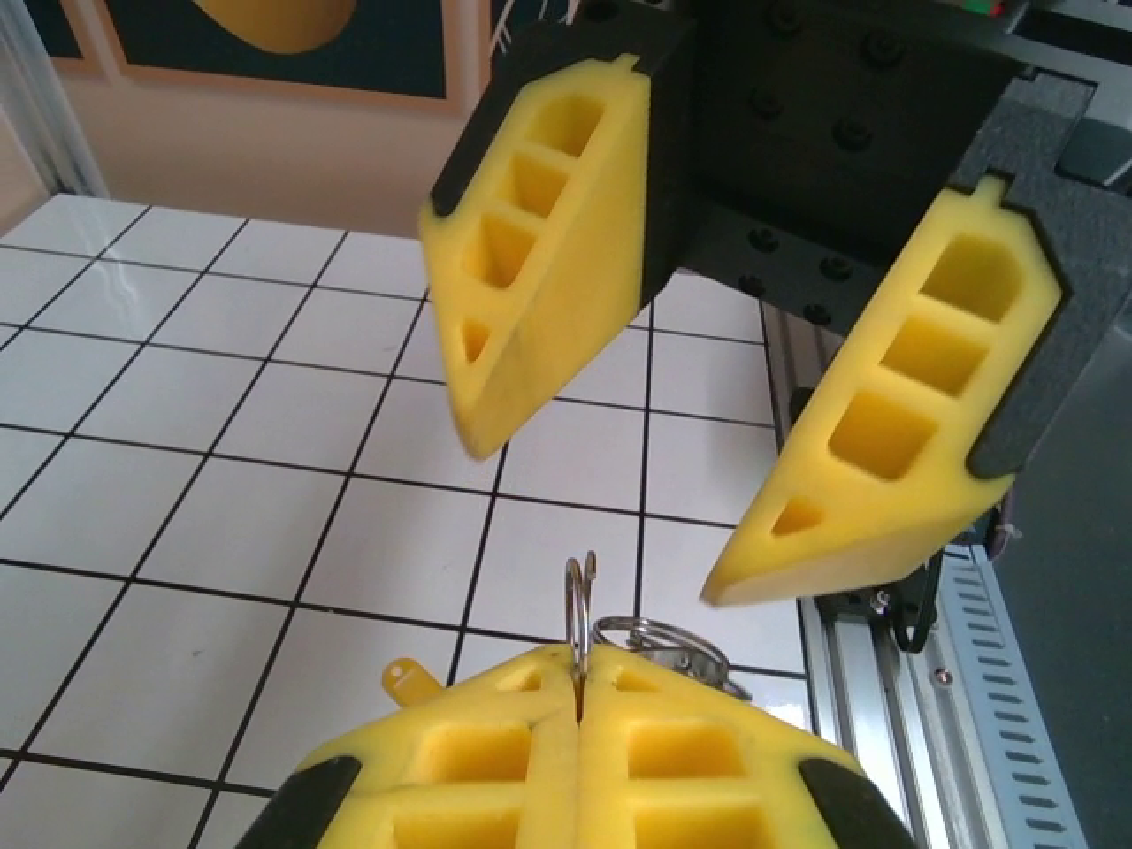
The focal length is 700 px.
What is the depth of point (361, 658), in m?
0.388
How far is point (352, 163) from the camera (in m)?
0.700
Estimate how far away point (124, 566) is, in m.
0.416
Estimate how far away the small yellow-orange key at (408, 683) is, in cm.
36.7
